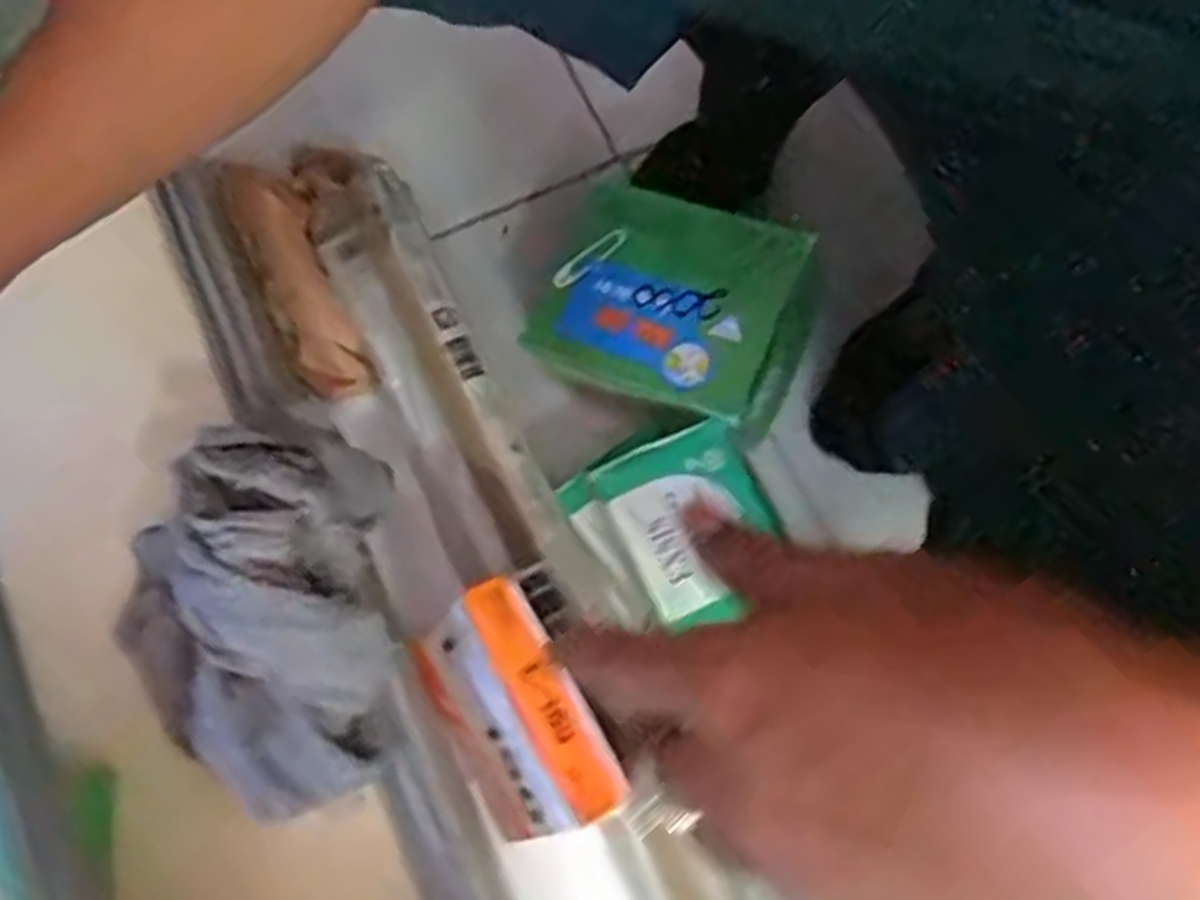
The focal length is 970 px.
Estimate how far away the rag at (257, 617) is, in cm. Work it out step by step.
Edge pixels: (262, 416), (262, 821)
Physical size ≈ 17.4 cm
Size in the image = 821 − 416 = 405 px
Distance from the camera = focal length × physical size / size in the image = 970 × 17.4 / 405 = 41.7 cm
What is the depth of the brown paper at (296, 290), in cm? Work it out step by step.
Edge pixels: (308, 157), (346, 397)
Physical size ≈ 14.1 cm
Size in the image = √((346 − 308)² + (397 − 157)²) = 243 px
Distance from the camera = focal length × physical size / size in the image = 970 × 14.1 / 243 = 56.3 cm
